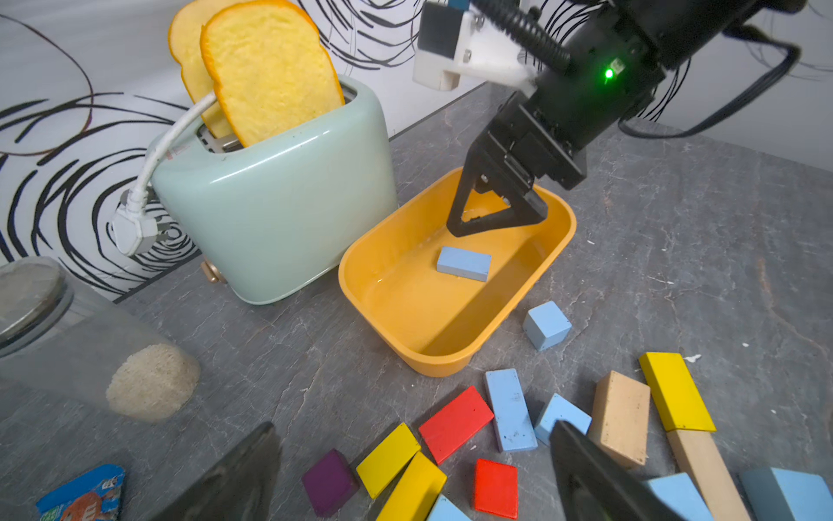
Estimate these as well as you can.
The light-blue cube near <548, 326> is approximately 3.9 centimetres in width.
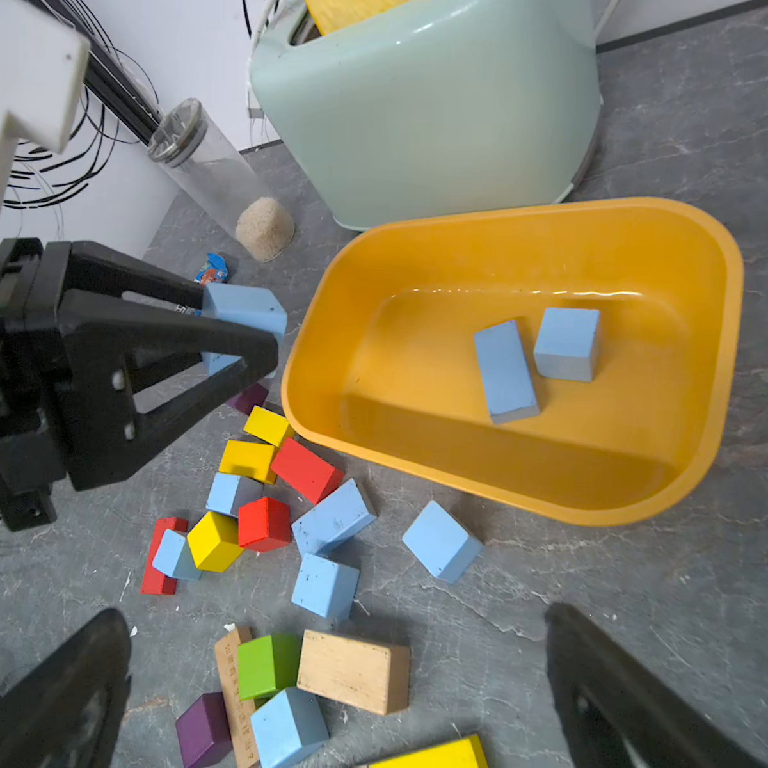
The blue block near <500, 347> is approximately 2.8 centimetres in width.
